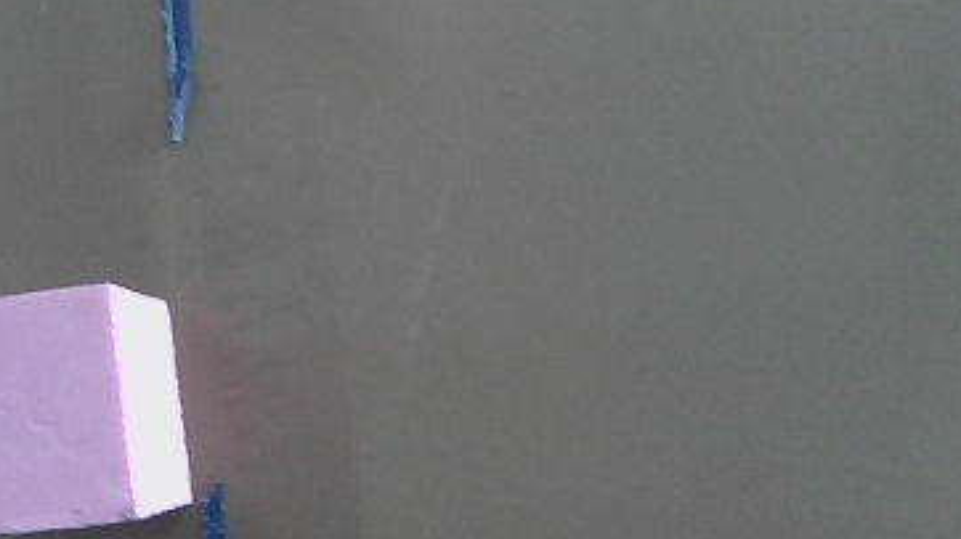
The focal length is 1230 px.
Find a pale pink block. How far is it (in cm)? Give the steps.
Location: (33, 402)
Edges: (21, 296), (47, 531)
Size in pixels = sqrt((47 - 21)^2 + (531 - 296)^2) = 236 px
True size: about 6.0 cm
Distance = focal length * true size / size in pixels = 1230 * 6.0 / 236 = 31.3 cm
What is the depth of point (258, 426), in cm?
36.9
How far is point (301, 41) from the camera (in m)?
0.385
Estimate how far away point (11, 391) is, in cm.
31.7
